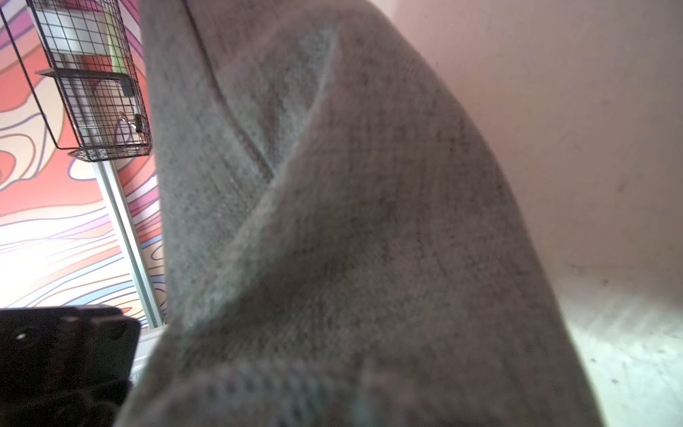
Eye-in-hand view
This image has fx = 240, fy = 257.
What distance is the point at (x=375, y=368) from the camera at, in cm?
I'd estimate 6.4 centimetres.
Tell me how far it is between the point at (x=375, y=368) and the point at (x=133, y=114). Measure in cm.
It's about 55.9 centimetres.
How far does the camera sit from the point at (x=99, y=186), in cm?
51.0 centimetres from the camera.
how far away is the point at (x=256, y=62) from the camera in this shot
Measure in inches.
Somewhere near 2.4 inches.
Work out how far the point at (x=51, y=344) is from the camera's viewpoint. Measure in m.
Looks like 0.100 metres.
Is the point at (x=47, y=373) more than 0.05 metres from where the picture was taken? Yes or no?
Yes.
